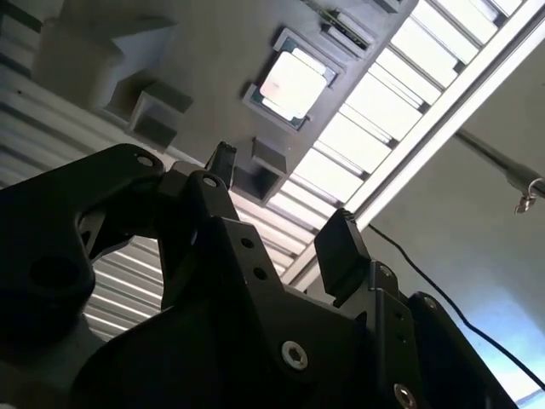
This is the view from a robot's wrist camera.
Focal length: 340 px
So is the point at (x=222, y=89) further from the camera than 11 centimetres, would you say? yep
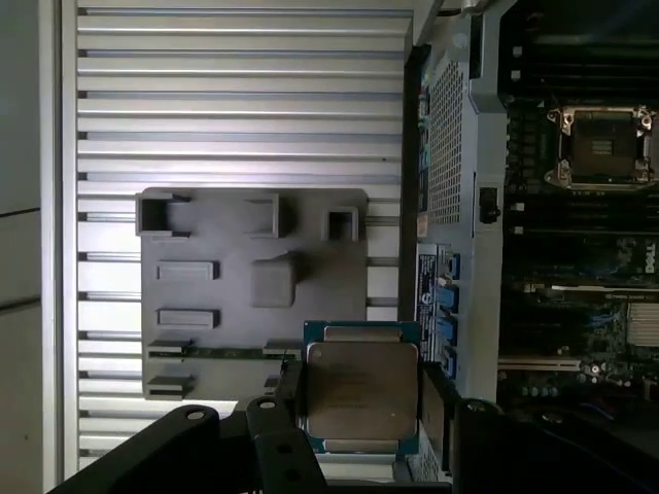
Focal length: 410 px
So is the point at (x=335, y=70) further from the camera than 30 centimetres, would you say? yep
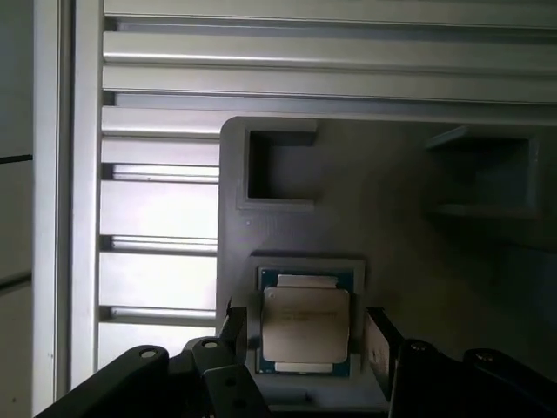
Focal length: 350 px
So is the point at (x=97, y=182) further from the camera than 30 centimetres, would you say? nope
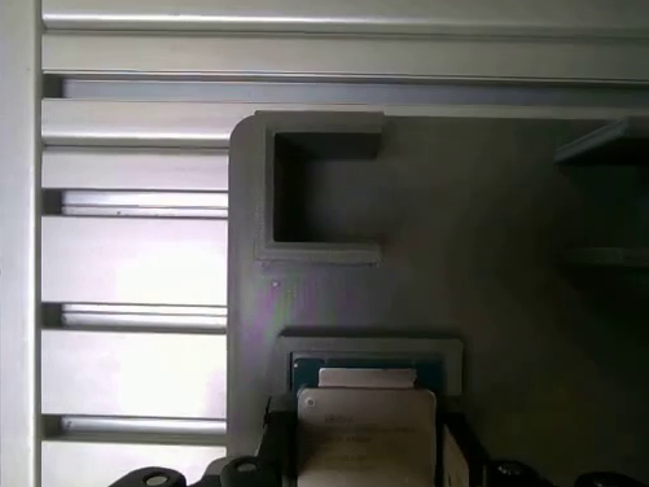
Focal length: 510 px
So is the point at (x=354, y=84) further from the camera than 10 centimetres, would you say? yep
